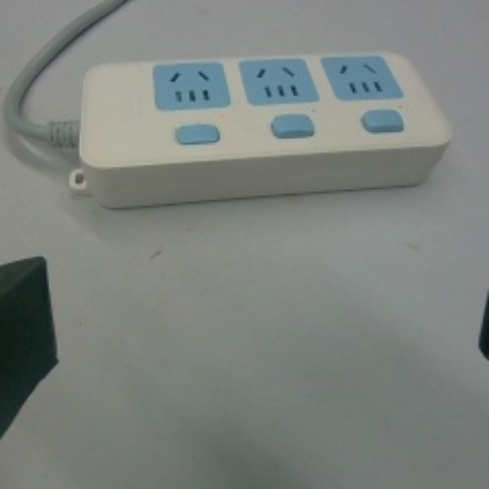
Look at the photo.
- wondering how long the power strip is
Answer in cm. Round it.
- 16 centimetres
- Looking at this photo, what's the depth of the power strip? Answer in cm. Round it.
- 19 centimetres
